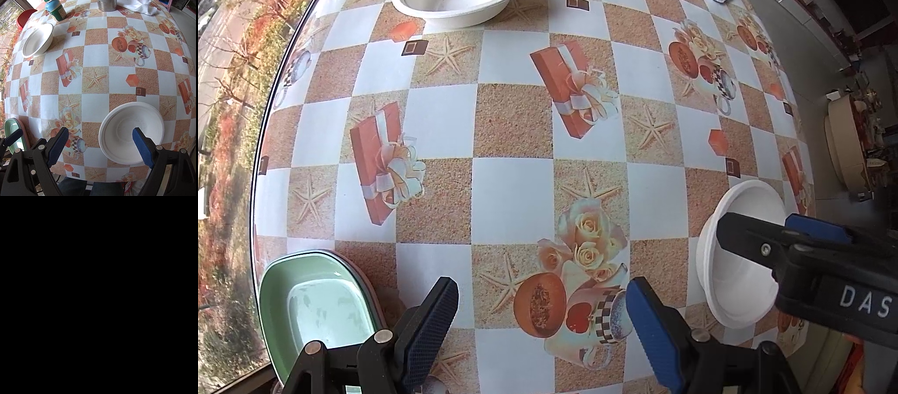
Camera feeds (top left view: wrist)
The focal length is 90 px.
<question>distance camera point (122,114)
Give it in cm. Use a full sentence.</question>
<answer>Along the camera's viewing axis, point (122,114) is 18.7cm out.</answer>
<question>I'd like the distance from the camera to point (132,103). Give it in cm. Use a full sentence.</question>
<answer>Along the camera's viewing axis, point (132,103) is 14.9cm out.</answer>
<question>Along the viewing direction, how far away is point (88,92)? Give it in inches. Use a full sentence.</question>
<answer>Looking through the camera, point (88,92) is about 8.3in away.</answer>
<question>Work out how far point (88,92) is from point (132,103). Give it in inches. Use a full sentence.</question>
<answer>The actual distance between point (88,92) and point (132,103) is close to 4.0in.</answer>
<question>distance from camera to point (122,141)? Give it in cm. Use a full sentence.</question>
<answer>The distance between the lens and point (122,141) is 19.3cm.</answer>
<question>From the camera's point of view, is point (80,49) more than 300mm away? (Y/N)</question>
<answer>N</answer>
